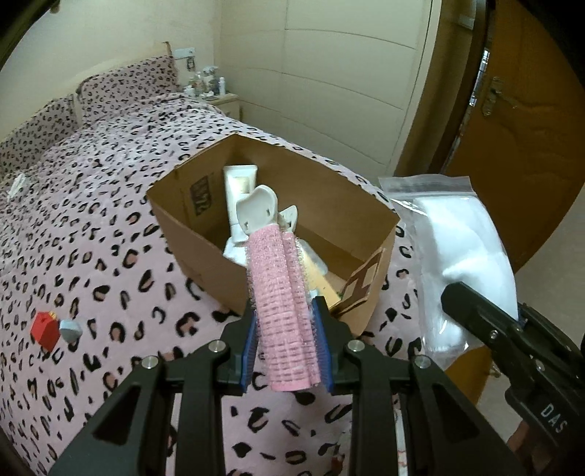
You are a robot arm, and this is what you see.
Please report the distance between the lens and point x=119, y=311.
Maybe 0.265 m.
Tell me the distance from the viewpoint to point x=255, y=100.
About 1.363 m from the camera.
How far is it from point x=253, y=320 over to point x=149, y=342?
Somewhere around 0.255 m.
